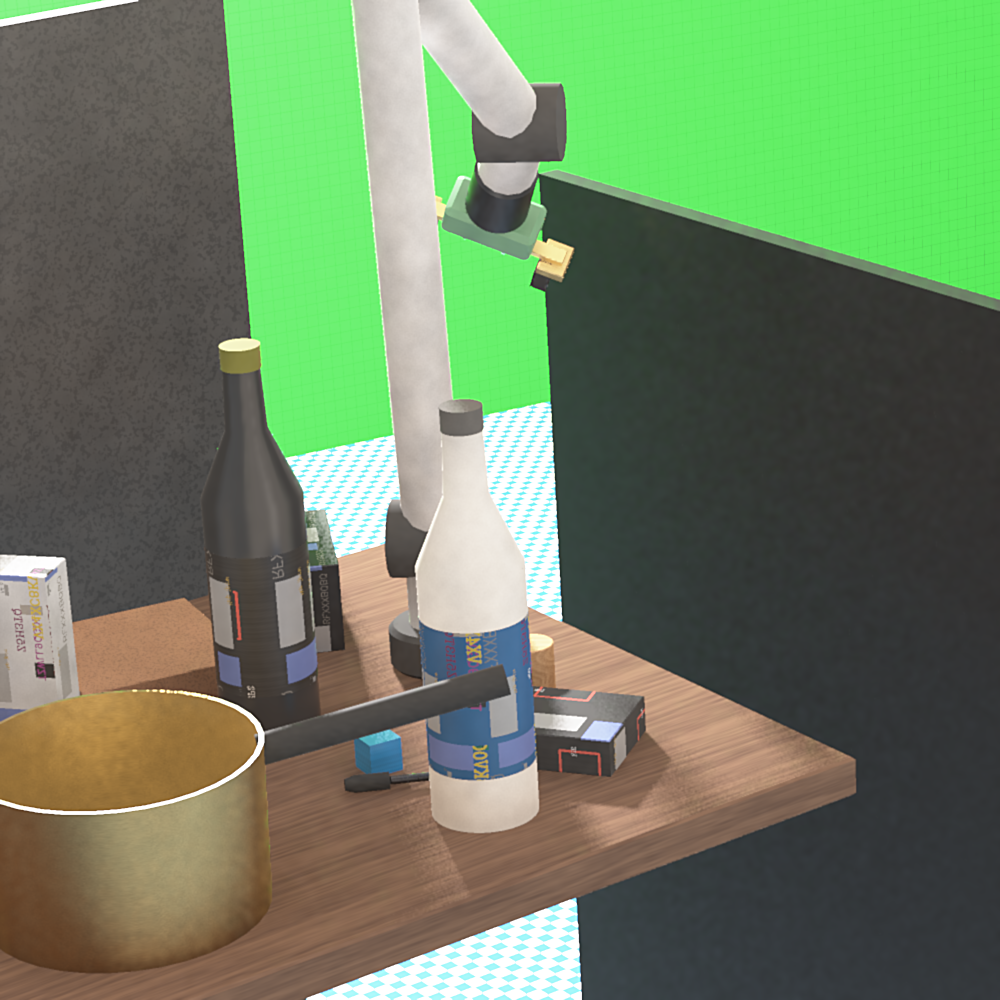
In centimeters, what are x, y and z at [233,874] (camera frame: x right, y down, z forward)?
(-17.4, 24.4, 223.2)

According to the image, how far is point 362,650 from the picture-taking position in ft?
8.88

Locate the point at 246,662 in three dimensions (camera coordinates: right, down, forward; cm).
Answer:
(-18.7, 12.0, 251.8)

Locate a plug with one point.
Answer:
(380, 781)

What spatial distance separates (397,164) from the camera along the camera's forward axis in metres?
2.48

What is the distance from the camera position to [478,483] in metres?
2.32

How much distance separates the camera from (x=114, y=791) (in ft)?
7.80

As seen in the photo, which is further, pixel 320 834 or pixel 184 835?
pixel 320 834

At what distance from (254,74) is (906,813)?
3022 mm

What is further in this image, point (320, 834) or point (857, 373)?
point (857, 373)

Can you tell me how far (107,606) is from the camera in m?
3.06

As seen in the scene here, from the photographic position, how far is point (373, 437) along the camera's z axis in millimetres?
5804

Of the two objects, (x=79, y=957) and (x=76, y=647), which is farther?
(x=76, y=647)

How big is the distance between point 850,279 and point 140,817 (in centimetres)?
76.8

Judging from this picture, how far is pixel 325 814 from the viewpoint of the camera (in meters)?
2.42

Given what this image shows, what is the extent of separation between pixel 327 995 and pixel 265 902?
169.5 cm

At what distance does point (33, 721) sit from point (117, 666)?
0.28 meters

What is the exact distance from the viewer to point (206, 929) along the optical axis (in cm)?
222.5
